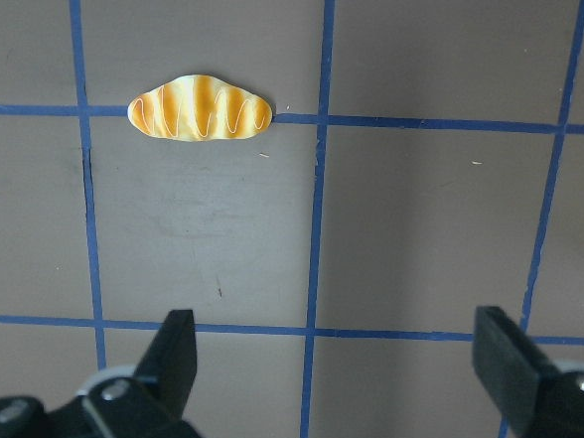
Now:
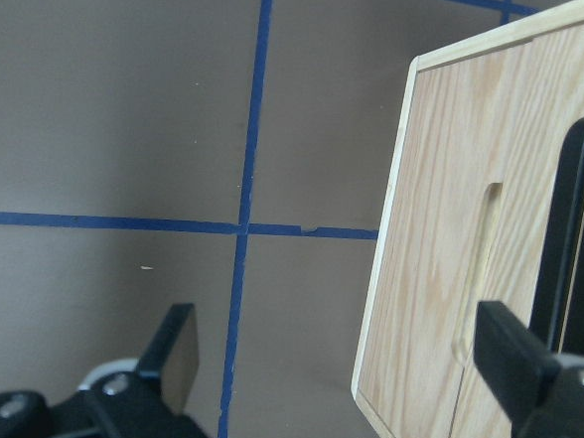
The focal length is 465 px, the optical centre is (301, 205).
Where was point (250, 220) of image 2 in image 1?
[568, 121]
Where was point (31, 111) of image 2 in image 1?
[395, 33]
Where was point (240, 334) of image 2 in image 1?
[550, 222]
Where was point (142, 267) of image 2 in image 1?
[473, 162]
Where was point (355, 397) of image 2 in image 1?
out of view
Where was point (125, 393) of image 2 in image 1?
on the gripper
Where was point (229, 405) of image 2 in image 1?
[534, 283]
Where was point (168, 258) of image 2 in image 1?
[494, 155]
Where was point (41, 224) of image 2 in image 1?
[398, 127]
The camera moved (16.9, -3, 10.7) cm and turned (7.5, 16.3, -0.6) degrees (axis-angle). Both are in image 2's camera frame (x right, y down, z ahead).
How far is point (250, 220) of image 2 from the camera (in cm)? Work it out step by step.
In image 1: (568, 121)
Lens distortion: small
With the camera's turn undone = (568, 121) rotated by (-7.5, -16.3, 0.6) degrees = (411, 191)
Disparity in x = 411 - 250 = 161 px
Pixels from centre = 411 - 301 = 110 px
Depth = (focal length * move right - pixels from centre * move ahead) / disparity = (465 * 16.9 - 110 * 10.7) / 161 = (7858.5 - 1177) / 161 = 6681.5 / 161 = 41.5 cm
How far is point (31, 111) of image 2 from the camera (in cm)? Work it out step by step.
In image 1: (395, 33)
Lens distortion: small
With the camera's turn undone = (395, 33) rotated by (-7.5, -16.3, 0.6) degrees = (262, 102)
Disparity in x = 262 - 31 = 231 px
Pixels from centre = 262 - 301 = -39 px
Depth = (focal length * move right - pixels from centre * move ahead) / disparity = (465 * 16.9 - (-39) * 10.7) / 231 = (7858.5 - (-417.3)) / 231 = 8275.8 / 231 = 35.8 cm
